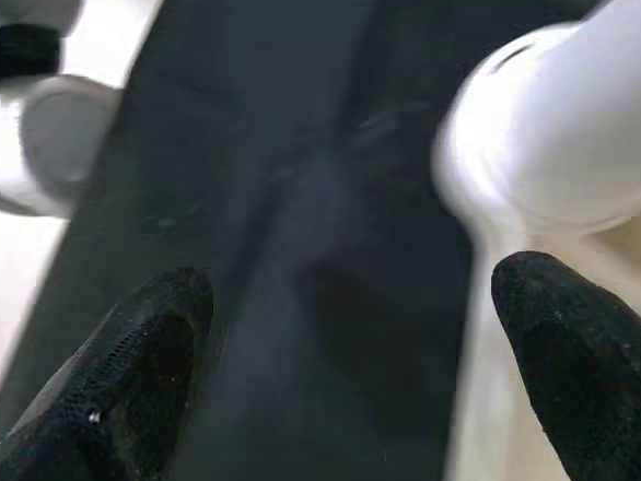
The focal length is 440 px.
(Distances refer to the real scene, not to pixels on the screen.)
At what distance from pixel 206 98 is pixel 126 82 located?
0.048 meters

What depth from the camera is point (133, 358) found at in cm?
6.7

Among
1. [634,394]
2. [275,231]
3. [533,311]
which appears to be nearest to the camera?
[634,394]

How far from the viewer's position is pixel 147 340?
0.228ft

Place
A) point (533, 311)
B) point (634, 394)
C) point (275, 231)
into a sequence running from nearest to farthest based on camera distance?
point (634, 394), point (533, 311), point (275, 231)

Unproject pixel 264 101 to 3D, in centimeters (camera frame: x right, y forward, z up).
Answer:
(-2.7, 20.9, 6.7)

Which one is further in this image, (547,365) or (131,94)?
(131,94)

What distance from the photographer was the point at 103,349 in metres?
0.067

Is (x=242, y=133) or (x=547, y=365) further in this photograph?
(x=242, y=133)

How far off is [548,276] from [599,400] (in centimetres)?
2.3

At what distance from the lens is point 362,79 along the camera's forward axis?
0.676ft

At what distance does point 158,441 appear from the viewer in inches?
2.82

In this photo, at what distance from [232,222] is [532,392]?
14.9 cm

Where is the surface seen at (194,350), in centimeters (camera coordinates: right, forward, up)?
(-2.5, 8.7, -2.2)

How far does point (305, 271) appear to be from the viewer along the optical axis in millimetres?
201

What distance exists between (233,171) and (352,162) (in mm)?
56

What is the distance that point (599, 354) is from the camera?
0.213 feet

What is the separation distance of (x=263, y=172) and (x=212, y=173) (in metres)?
0.024

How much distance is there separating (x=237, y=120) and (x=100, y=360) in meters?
0.161

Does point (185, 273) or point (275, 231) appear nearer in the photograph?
point (185, 273)

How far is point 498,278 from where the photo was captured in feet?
0.324

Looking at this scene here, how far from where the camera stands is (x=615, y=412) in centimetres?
6.5

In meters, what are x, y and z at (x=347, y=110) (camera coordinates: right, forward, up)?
(0.013, 0.206, 0.061)
